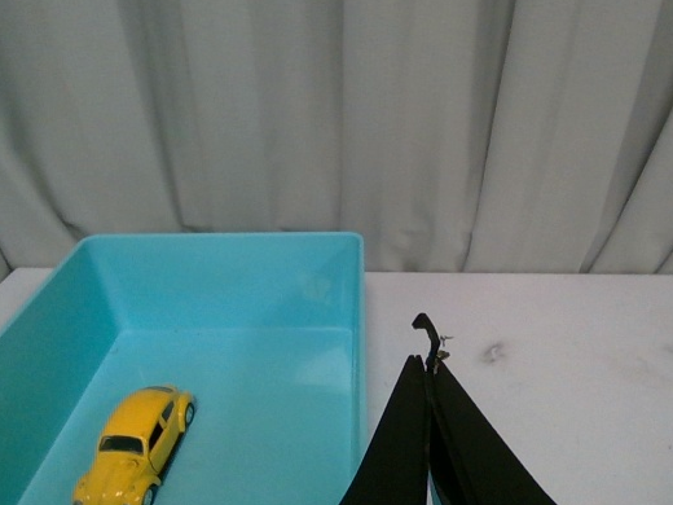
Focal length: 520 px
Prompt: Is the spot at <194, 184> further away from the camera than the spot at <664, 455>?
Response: yep

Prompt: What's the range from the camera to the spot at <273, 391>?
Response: approximately 43.4cm

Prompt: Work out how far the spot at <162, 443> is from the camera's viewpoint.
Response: approximately 36.7cm

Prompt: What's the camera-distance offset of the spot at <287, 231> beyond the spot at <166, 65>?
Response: approximately 9.2cm

